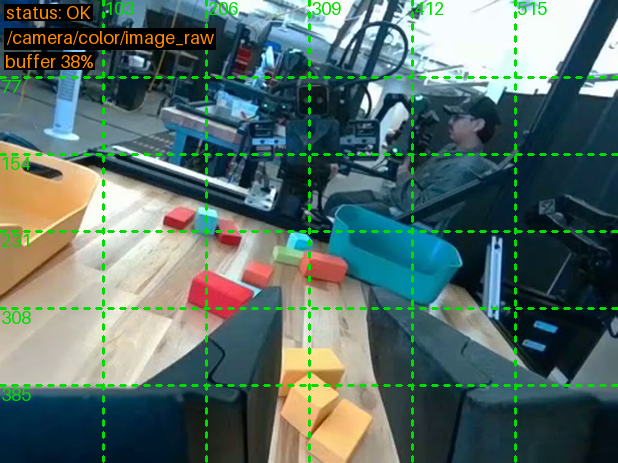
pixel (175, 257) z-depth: 516 mm.
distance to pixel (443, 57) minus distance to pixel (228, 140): 1940 mm.
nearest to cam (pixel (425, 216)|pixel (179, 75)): Pixel (425, 216).
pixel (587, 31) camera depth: 696 mm.
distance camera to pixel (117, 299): 399 mm.
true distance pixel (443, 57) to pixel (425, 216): 3402 mm.
